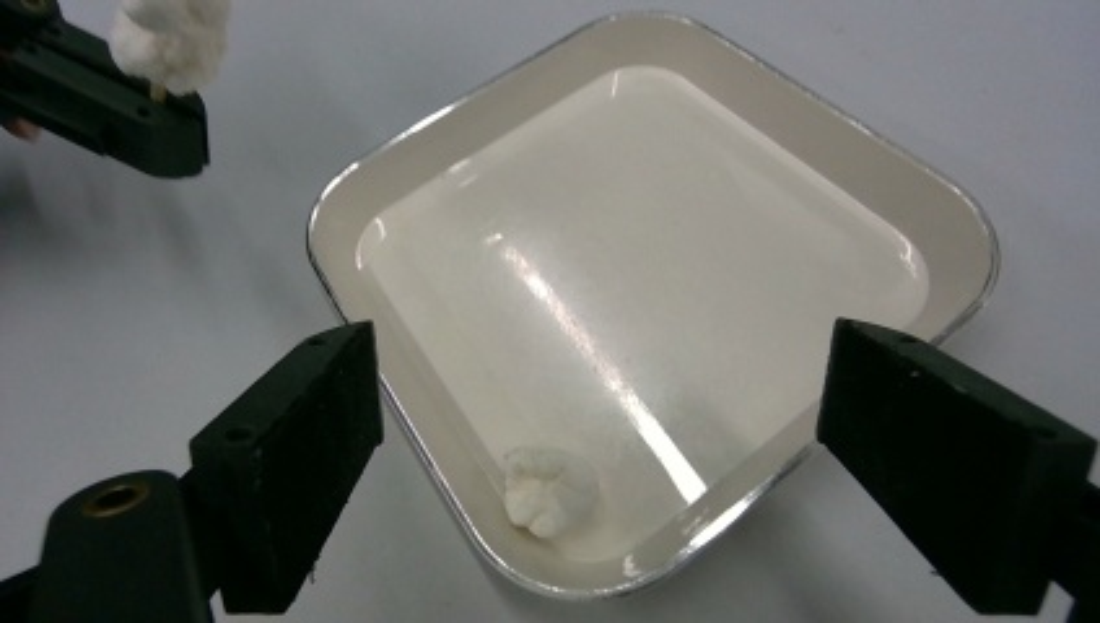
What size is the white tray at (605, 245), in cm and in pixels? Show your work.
Real span ≈ 15.2 cm
Opposite edges: (411, 434), (866, 131)
Apparent span = √((866 − 411)² + (434 − 131)²) = 547 px
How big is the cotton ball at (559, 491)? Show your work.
Real span ≈ 2.1 cm
Opposite edges: (507, 491), (597, 491)
Apparent span = 597 − 507 = 90 px
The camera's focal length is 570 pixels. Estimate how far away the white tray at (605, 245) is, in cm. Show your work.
Distance = focal length × real span / apparent span = 570 × 15.2 / 547 = 15.8 cm
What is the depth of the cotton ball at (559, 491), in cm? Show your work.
Distance = focal length × real span / apparent span = 570 × 2.1 / 90 = 13.3 cm
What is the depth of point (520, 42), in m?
0.231
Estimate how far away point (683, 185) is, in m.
0.180
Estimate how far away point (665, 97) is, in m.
0.201
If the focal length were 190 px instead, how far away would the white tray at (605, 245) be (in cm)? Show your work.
Distance = focal length × real span / apparent span = 190 × 15.2 / 547 = 5.3 cm
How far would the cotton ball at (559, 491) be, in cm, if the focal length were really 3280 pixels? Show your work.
Distance = focal length × real span / apparent span = 3280 × 2.1 / 90 = 76.5 cm
